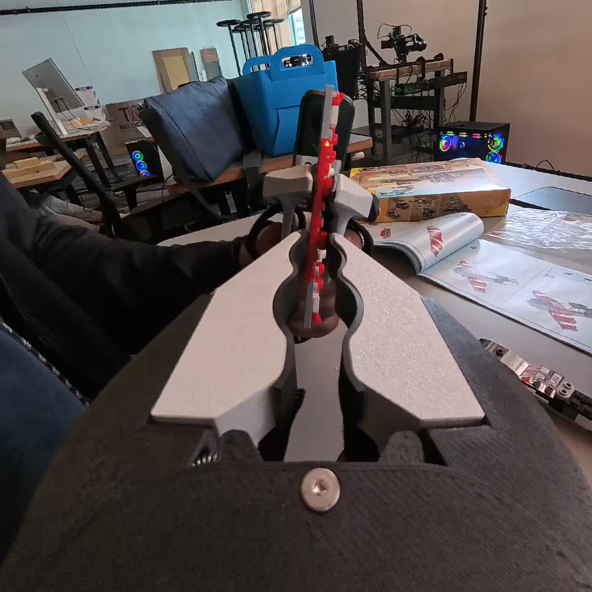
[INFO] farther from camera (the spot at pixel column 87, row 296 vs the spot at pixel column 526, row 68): the spot at pixel column 526, row 68
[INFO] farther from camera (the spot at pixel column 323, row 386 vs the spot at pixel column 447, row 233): the spot at pixel column 447, row 233
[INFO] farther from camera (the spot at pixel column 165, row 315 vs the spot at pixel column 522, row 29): the spot at pixel column 522, row 29
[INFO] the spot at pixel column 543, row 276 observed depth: 35.9 centimetres
